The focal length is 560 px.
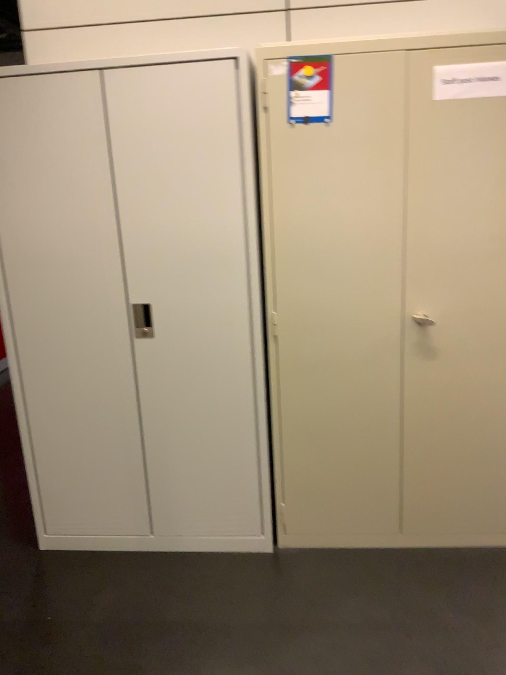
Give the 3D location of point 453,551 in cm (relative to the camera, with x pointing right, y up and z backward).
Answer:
(80, -88, -224)

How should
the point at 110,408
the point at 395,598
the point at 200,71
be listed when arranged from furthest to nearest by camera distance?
the point at 110,408, the point at 395,598, the point at 200,71

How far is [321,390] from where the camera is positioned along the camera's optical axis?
2.14m

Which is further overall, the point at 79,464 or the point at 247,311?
the point at 79,464

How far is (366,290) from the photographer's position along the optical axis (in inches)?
80.4

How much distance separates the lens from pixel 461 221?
1969mm

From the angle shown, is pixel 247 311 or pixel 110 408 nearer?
pixel 247 311

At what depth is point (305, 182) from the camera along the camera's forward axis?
6.44 feet

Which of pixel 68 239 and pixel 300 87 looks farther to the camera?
pixel 68 239

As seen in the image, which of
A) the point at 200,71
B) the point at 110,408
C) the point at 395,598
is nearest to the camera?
the point at 200,71

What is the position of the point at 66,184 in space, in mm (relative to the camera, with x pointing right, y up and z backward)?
(-664, 520, -2012)

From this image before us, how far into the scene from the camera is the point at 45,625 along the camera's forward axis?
1.97 metres

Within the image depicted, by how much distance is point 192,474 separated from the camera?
2.25 m

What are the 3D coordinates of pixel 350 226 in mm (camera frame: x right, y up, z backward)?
(348, 364, -1985)

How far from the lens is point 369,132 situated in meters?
1.91

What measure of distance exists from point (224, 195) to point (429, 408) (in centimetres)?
110

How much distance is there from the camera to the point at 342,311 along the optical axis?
2061mm

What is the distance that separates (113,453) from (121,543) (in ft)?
1.30

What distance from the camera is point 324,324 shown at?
2074 mm

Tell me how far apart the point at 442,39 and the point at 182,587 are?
2138mm

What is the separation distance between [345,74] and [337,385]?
109 centimetres

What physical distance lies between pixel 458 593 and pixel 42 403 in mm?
1719

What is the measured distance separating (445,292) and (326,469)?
82cm
